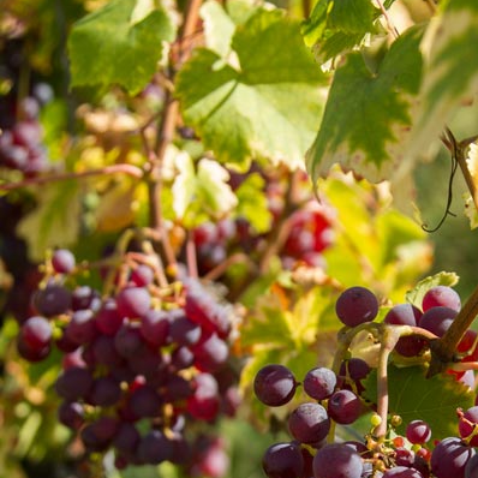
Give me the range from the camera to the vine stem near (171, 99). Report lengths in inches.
about 32.5 in

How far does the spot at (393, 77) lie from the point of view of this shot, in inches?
about 23.2 in

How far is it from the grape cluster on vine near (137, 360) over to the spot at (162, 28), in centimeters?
about 16.6 cm

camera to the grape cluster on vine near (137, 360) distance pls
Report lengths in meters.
about 0.814 m

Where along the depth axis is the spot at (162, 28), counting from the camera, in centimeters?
about 79.6 cm

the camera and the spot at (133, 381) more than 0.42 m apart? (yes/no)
yes

